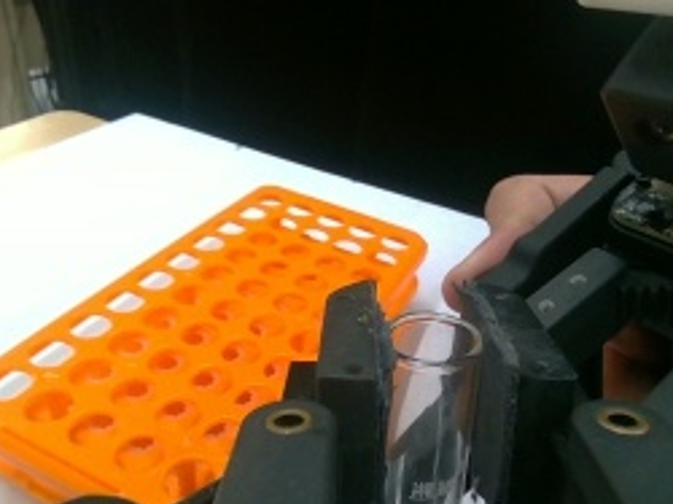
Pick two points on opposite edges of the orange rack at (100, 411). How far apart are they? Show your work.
Physical size ≈ 24.2 cm
Opposite edges: (12, 482), (392, 227)
Apparent size = √((392 − 12)² + (482 − 227)²) = 458 px
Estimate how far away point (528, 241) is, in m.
0.137
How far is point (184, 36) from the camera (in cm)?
127.8
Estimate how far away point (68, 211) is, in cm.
43.4
